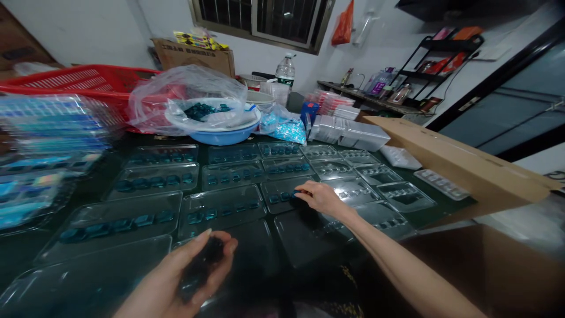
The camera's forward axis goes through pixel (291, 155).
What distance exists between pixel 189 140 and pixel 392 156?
78.9cm

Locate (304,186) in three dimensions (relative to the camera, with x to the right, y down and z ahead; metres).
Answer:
(0.029, 0.090, 0.308)

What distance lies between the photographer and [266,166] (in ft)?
1.397

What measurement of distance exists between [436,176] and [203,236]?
763mm

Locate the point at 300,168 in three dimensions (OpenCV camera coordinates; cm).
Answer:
(2.8, 5.5, 44.5)

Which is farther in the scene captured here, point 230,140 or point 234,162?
point 230,140

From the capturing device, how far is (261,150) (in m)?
0.496

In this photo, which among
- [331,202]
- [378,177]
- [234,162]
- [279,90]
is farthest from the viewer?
[279,90]

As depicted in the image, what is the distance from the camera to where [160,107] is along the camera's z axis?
334mm

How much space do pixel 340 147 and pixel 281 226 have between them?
49.2 cm

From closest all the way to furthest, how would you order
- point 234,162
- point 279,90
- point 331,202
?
point 331,202
point 234,162
point 279,90

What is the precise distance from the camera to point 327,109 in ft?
2.751

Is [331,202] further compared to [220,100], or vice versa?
[220,100]

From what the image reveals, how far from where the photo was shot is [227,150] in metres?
0.472

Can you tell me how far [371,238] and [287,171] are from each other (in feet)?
0.875

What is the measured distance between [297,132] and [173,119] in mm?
395

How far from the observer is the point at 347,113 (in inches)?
26.60

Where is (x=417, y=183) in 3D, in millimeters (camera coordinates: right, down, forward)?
(445, 129, 492)

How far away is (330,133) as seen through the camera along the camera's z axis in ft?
1.929

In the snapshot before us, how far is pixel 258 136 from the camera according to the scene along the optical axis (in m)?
0.586

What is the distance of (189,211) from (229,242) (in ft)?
0.532

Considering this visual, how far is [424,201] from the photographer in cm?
42.0
